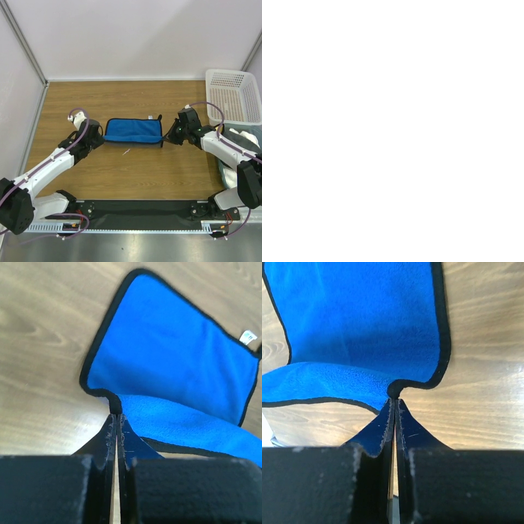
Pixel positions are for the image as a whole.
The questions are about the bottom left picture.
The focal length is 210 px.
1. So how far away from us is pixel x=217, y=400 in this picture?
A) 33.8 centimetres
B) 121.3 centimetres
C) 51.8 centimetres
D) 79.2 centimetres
A
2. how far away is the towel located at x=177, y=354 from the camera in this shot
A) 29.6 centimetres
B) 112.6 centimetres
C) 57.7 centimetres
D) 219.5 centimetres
A
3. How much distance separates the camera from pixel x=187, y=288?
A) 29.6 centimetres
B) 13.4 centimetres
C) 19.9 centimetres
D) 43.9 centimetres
A
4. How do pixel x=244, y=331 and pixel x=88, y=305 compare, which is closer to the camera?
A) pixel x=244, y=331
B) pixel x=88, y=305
B
